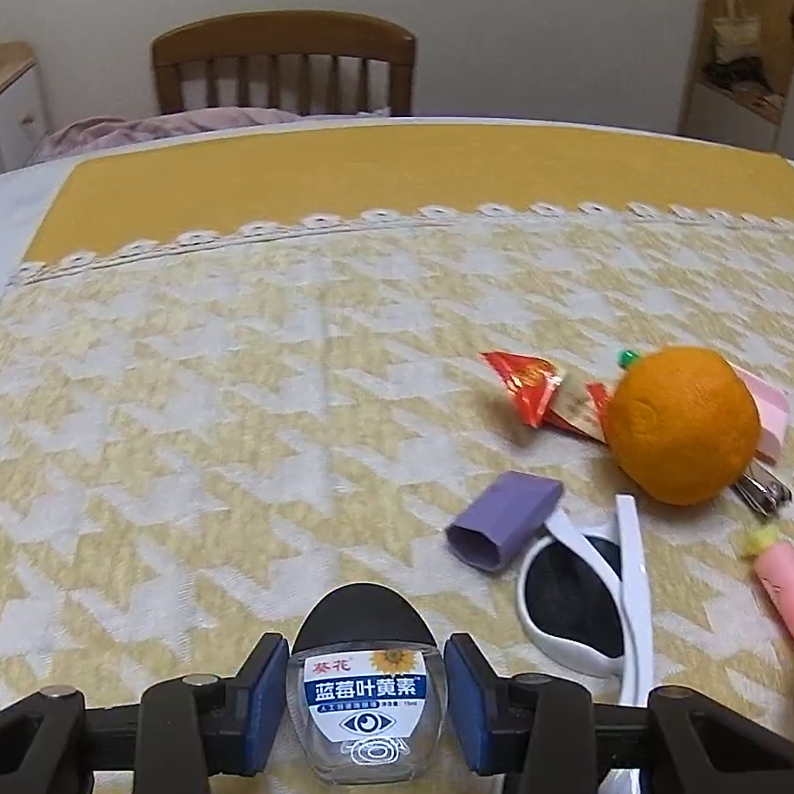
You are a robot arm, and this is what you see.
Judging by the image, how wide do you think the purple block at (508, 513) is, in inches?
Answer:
0.8
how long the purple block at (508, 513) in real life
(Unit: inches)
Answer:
1.4
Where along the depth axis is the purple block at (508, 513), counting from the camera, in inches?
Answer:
7.6
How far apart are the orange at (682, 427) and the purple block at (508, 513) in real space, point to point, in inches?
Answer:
2.4
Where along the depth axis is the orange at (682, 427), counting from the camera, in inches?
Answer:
7.2
